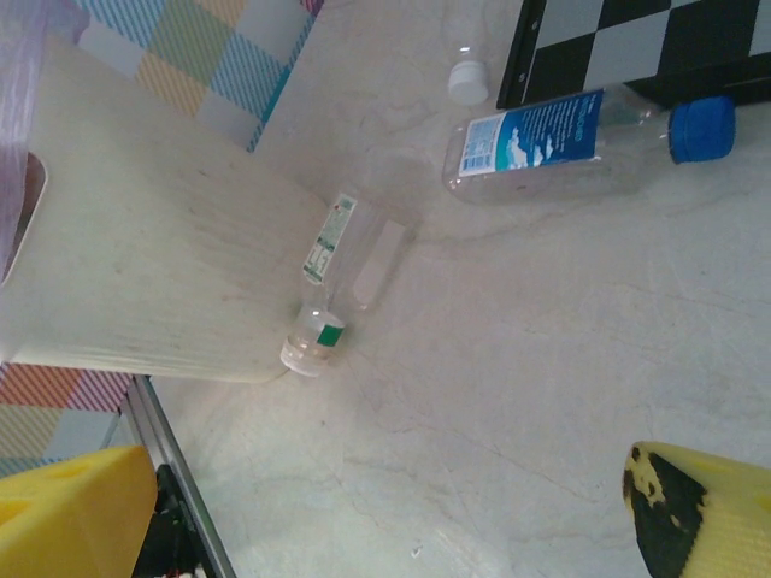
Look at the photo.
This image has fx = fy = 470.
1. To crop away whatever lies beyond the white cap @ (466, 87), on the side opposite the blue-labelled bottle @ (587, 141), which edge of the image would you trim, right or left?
left
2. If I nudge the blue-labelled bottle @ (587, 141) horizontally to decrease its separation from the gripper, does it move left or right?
left
